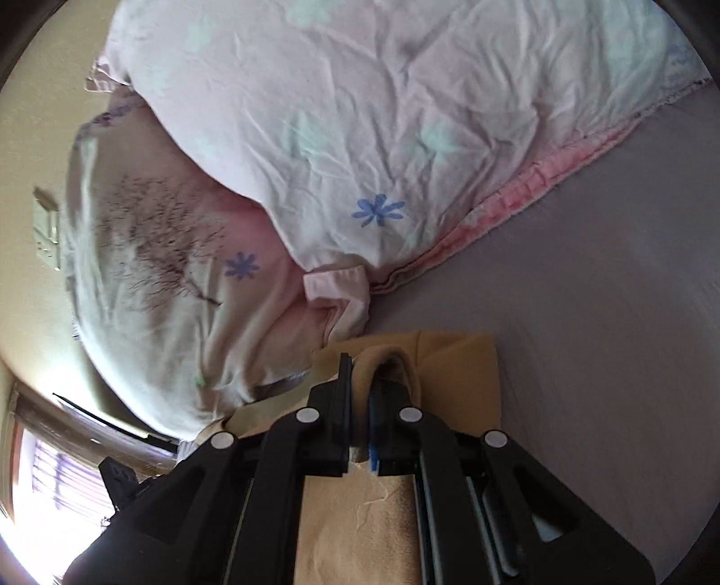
Which is nearer to us in this shot, the surface at (182, 194) or the surface at (520, 141)?
A: the surface at (182, 194)
B: the surface at (520, 141)

B: the surface at (520, 141)

Which is nearer to us in this shot, the surface at (444, 281) or the surface at (565, 427)?
A: the surface at (565, 427)
B: the surface at (444, 281)

A: the surface at (565, 427)

Which is nearer to us in this shot, the surface at (505, 225) or the surface at (567, 128)?
A: the surface at (567, 128)
B: the surface at (505, 225)

A: the surface at (567, 128)

Distance of the surface at (471, 372) from the lens?
A: 106 mm
B: 173 mm
C: 281 mm

A: 106 mm

what's the real distance the surface at (444, 281) to the surface at (471, 372)
A: 55 mm
B: 81 mm
C: 26 mm
D: 38 mm

B: 81 mm

